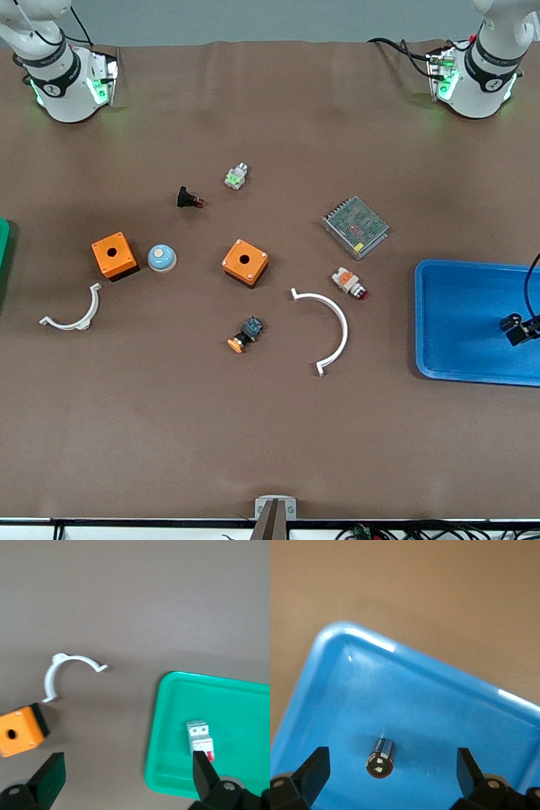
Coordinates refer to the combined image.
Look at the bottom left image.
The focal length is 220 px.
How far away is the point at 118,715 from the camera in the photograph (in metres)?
0.47

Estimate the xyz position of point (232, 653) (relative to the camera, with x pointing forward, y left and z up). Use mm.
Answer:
(427, -195, 43)

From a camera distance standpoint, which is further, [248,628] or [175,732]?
[175,732]

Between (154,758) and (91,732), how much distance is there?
0.484 ft

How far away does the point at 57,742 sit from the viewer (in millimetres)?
487

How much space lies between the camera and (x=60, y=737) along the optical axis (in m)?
0.48

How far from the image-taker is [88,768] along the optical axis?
49.1 cm

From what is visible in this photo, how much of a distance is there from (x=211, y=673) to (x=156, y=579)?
0.21 m

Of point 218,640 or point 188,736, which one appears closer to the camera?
point 218,640

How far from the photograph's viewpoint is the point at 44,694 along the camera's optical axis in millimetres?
472

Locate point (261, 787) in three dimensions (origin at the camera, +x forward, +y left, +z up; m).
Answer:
(0.464, -0.278, -0.248)

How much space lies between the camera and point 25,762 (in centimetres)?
50.1

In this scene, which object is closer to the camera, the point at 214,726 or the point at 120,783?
the point at 214,726

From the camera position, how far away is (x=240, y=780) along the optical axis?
0.47m

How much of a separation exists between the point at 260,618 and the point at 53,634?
0.41 meters

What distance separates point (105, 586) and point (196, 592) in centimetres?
17.6

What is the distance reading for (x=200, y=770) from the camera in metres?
0.12
